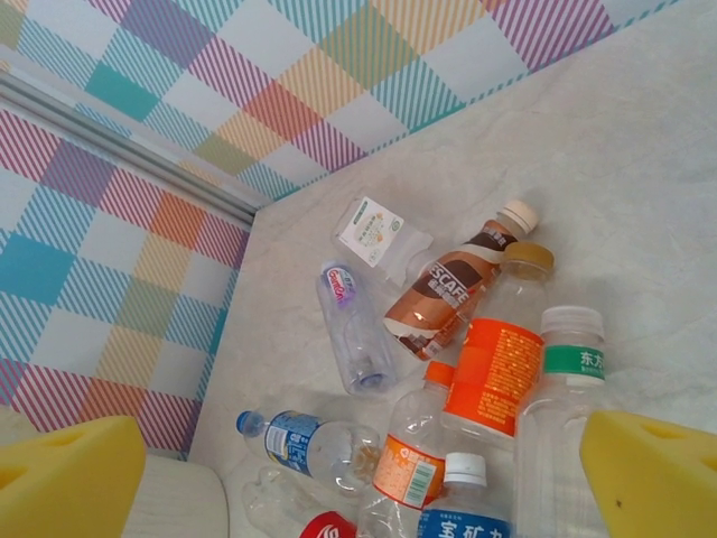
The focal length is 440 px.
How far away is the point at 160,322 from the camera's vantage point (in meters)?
0.772

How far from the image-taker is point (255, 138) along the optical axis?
69.7 centimetres

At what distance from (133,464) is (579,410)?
312 millimetres

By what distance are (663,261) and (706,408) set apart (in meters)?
0.102

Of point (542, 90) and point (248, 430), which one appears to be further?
point (248, 430)

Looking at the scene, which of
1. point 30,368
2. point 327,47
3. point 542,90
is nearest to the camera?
point 542,90

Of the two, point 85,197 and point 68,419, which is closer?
point 68,419

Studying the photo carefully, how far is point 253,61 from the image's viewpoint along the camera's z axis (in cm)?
55.6

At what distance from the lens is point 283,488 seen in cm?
45.7

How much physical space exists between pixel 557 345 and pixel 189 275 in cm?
69.2

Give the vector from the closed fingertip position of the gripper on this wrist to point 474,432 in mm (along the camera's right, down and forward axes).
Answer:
(83, 78, 213)

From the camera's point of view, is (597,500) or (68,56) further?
(68,56)

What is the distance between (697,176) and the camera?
0.318 meters

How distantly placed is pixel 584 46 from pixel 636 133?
0.152m

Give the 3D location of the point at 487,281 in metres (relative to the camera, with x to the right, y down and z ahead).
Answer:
(0.117, 0.010, 0.382)

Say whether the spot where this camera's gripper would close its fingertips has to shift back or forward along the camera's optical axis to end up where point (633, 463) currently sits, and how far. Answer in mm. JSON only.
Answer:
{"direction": "back", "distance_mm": 17}

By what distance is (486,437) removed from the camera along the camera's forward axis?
0.998ft

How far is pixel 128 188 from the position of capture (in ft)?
2.533

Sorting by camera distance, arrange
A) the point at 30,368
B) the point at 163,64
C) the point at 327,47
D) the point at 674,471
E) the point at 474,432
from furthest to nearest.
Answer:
the point at 30,368, the point at 163,64, the point at 327,47, the point at 474,432, the point at 674,471

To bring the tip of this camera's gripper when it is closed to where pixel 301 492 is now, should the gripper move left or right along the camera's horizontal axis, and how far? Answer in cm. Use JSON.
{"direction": "left", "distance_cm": 5.4}

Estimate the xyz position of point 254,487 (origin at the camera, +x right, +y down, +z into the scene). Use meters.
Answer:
(-0.106, 0.233, 0.472)

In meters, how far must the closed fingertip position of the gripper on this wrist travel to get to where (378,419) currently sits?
0.373

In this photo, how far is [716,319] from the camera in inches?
10.95

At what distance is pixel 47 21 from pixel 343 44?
0.382m

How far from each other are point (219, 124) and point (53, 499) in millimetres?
688

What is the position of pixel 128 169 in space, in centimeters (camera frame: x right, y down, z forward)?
(-40.0, -17.9, 77.8)

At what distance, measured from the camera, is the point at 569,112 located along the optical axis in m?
0.421
